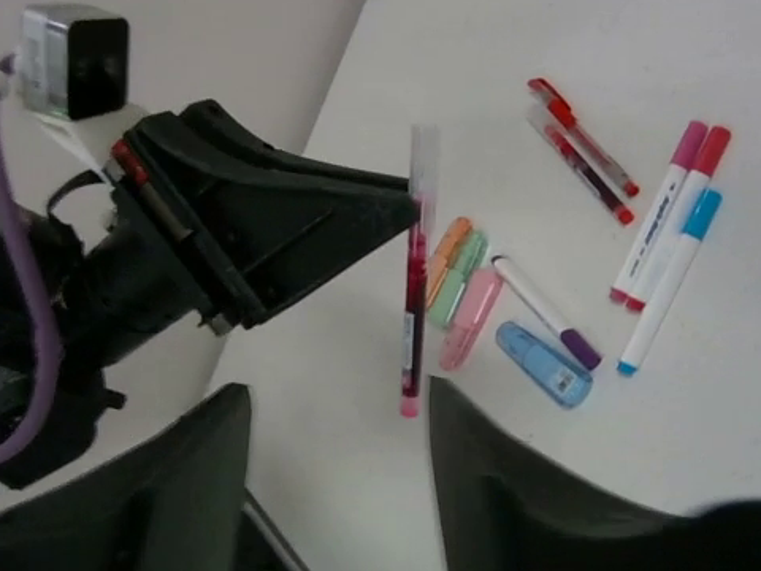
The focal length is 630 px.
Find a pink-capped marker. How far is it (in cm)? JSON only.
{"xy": [687, 149], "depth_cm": 39.0}
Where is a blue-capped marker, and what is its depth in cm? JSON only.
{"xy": [704, 208], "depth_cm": 37.4}
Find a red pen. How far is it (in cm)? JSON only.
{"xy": [557, 105], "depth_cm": 48.2}
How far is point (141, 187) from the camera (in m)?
0.27
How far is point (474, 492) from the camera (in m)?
0.09
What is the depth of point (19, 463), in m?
0.34
